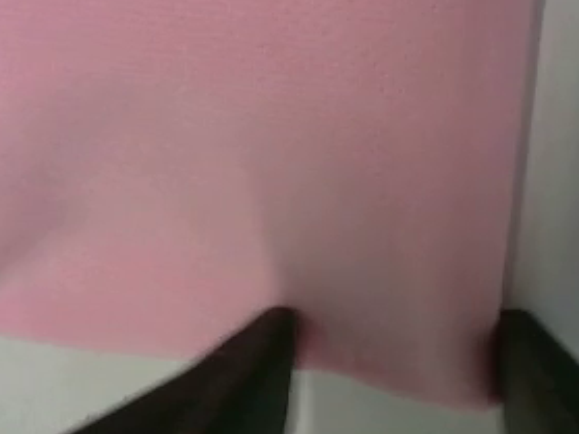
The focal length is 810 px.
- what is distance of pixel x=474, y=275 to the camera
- approximately 14 cm
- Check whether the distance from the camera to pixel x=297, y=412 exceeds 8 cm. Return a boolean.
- true
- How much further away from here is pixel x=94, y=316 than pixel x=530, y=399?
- approximately 7 cm
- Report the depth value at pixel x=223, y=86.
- approximately 14 cm
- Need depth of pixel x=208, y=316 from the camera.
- approximately 17 cm
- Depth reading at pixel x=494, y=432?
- approximately 16 cm
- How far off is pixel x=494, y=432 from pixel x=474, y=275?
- approximately 4 cm
